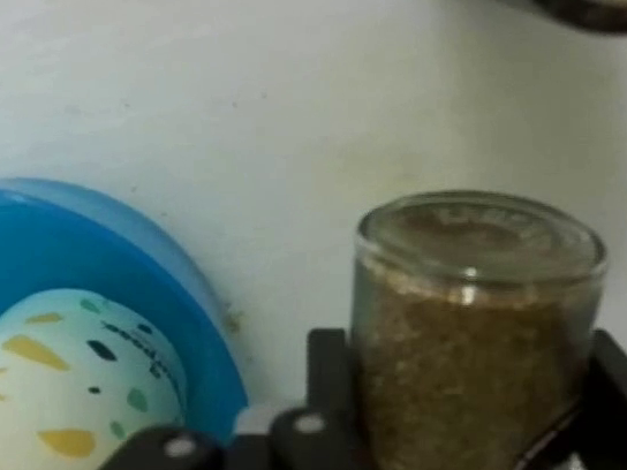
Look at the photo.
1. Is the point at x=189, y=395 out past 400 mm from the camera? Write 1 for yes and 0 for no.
0
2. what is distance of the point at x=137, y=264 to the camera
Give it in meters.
0.216 m.
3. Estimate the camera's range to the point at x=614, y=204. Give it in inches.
8.5 in.
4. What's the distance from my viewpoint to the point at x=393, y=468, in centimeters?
14.4 cm.
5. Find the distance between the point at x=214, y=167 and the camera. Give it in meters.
0.217 m.
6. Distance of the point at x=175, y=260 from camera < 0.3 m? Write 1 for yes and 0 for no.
1
